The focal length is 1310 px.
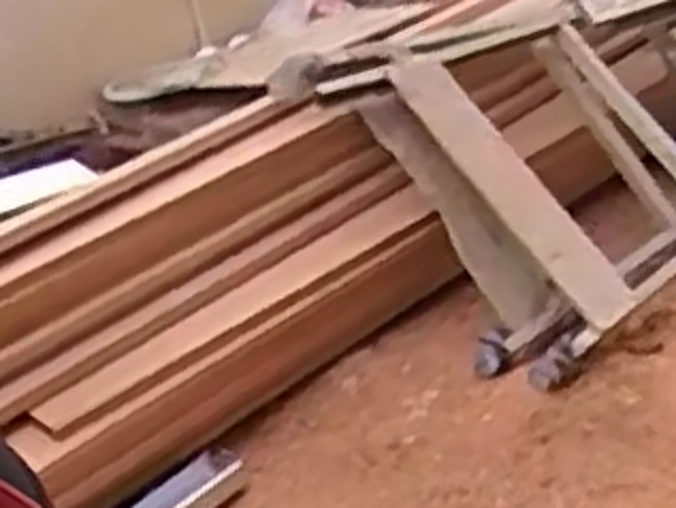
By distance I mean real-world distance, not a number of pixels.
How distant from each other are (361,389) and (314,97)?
1.451 feet

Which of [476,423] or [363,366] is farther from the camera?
[363,366]

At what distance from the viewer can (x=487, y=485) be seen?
5.451ft

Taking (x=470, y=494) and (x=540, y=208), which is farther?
(x=540, y=208)

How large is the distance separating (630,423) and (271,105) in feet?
2.430

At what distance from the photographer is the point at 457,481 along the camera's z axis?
1683 millimetres

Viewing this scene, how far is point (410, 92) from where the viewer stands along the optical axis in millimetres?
1989

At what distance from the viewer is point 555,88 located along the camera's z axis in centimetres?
224.8

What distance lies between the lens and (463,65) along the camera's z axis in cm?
225.3

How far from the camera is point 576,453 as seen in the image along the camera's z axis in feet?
5.600

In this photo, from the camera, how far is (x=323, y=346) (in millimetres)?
2073

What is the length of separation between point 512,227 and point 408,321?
0.223 metres

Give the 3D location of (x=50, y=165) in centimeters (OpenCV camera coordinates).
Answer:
(-55.8, -17.0, 258.7)

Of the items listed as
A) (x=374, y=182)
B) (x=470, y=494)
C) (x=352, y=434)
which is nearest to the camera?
(x=470, y=494)

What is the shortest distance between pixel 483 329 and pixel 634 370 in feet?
0.894

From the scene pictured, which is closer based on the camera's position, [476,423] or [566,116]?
[476,423]

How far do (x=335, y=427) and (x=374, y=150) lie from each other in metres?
0.448

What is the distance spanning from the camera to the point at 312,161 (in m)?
2.081

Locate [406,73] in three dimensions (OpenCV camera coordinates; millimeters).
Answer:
(105, -274, 2008)

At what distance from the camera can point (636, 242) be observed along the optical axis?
7.179ft

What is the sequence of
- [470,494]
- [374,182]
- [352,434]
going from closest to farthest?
[470,494] < [352,434] < [374,182]

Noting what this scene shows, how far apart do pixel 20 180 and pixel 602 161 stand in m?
1.098

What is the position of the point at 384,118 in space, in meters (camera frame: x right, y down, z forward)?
(0.073, -0.207, 2.019)
